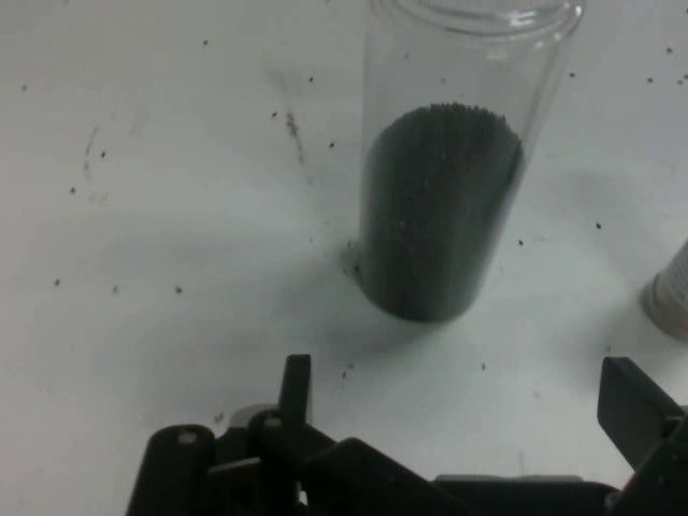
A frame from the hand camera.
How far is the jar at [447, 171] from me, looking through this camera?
225 millimetres or so.
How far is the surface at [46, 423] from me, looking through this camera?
289 millimetres or so.
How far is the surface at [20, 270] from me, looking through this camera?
331 millimetres or so.
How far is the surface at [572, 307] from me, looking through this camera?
319 millimetres or so.
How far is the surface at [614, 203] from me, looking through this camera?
354 millimetres or so.
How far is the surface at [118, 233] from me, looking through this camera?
343 millimetres or so.
